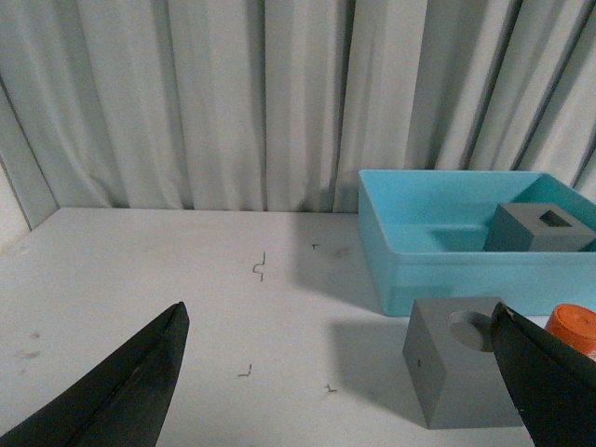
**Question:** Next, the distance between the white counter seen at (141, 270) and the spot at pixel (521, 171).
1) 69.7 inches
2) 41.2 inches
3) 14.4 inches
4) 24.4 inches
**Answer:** 4)

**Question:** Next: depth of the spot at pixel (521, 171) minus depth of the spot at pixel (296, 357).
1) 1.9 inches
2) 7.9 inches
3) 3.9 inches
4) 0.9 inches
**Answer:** 2)

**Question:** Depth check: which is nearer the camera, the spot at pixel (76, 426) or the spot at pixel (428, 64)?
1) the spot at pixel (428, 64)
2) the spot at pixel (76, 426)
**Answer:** 2)

